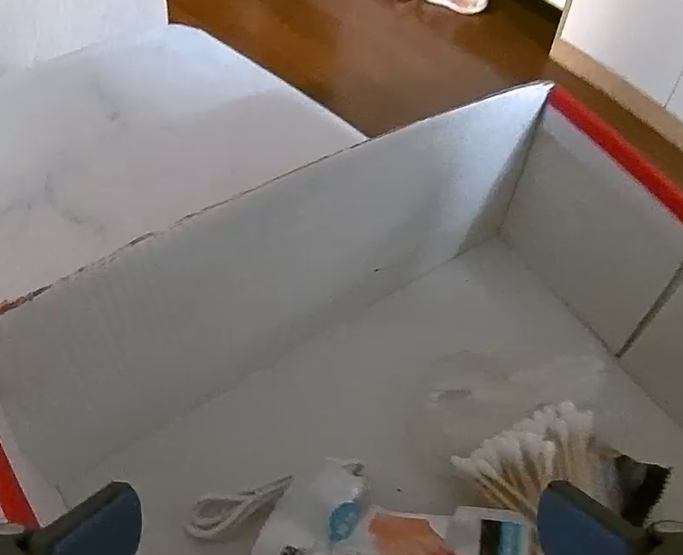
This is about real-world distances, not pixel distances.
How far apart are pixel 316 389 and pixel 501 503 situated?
0.099 m

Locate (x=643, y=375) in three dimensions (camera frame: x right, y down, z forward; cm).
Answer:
(15.6, 4.8, 30.2)

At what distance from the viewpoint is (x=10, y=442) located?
171 millimetres

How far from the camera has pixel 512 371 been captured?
1.002 ft

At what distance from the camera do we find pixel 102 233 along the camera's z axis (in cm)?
34.6

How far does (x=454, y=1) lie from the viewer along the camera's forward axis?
203.0 cm

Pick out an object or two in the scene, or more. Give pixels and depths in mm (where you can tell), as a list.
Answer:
- white cardboard box (347, 244): 276 mm
- coiled white cable (235, 506)
- black packet (639, 480): 246 mm
- clear round lid (463, 381)

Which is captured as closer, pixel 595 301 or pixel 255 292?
pixel 255 292

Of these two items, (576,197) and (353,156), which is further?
(576,197)

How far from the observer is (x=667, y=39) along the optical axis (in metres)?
1.560

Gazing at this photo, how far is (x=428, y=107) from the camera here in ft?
5.486

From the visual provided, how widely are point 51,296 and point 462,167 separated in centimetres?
18.5

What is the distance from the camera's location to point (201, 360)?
0.855ft

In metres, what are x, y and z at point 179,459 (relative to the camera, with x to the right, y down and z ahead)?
(-0.070, 0.077, 0.263)

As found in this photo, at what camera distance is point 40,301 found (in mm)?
183

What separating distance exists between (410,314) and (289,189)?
0.391 ft

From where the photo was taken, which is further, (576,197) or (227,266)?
(576,197)

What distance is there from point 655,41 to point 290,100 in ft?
5.192
